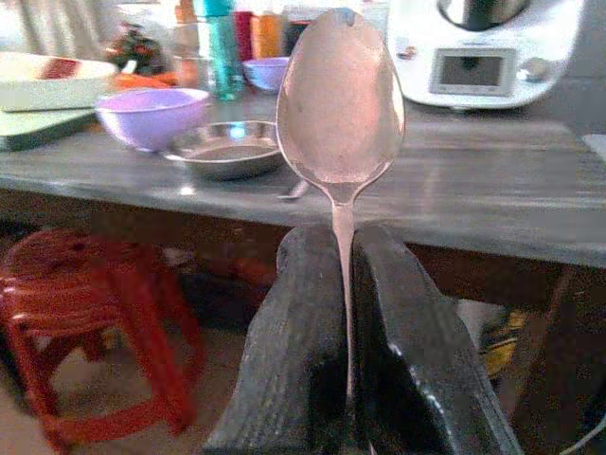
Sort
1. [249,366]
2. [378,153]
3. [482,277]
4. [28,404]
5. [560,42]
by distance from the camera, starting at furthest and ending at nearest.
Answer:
[28,404] > [560,42] > [482,277] > [378,153] > [249,366]

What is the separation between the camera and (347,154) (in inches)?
4.74

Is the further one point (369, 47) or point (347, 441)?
point (369, 47)

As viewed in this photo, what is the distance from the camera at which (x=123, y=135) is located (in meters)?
0.48

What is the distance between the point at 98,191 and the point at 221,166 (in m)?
0.14

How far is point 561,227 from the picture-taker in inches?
12.24

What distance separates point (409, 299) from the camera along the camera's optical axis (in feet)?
0.21

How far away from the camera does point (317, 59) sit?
12.2 centimetres

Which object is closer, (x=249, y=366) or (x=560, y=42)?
(x=249, y=366)

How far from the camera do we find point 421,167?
43.4 centimetres

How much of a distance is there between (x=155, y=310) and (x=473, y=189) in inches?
26.37

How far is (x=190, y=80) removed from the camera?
693mm

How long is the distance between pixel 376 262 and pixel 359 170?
2.06 inches

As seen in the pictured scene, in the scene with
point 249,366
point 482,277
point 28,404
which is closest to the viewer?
point 249,366

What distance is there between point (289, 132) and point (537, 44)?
2.103ft

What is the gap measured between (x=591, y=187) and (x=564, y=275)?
0.13 metres

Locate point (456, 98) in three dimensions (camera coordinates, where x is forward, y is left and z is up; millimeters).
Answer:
(611, -242, 197)

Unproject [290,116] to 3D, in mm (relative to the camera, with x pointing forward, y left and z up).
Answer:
(123, 5, 34)

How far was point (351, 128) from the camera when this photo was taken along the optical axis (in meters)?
0.12

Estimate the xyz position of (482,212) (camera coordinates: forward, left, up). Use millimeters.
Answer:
(337, -156, 8)

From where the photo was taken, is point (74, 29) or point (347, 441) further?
point (74, 29)

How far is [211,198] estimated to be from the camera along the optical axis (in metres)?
0.38

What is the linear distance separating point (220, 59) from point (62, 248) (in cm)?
51.1
